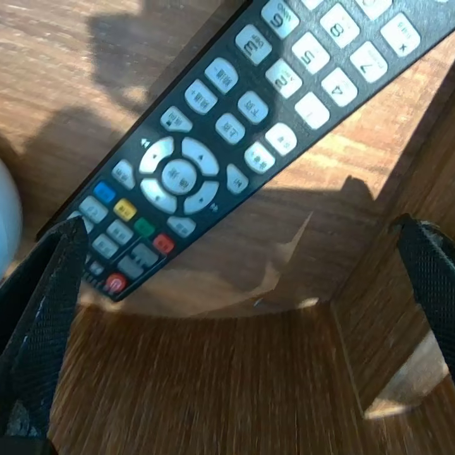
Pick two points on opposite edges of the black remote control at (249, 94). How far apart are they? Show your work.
Real span ≈ 4.7 cm
Edge pixels: (208, 44), (298, 155)
Span in pixels = √((298 - 208)² + (155 - 44)²) = 143 px
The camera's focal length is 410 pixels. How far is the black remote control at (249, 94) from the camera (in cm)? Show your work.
Distance = focal length × real span / span in pixels = 410 × 4.7 / 143 = 13.5 cm
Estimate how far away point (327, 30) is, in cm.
11.7
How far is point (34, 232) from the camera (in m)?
0.191
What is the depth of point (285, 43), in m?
0.120
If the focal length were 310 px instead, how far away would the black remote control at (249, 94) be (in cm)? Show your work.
Distance = focal length × real span / span in pixels = 310 × 4.7 / 143 = 10.2 cm
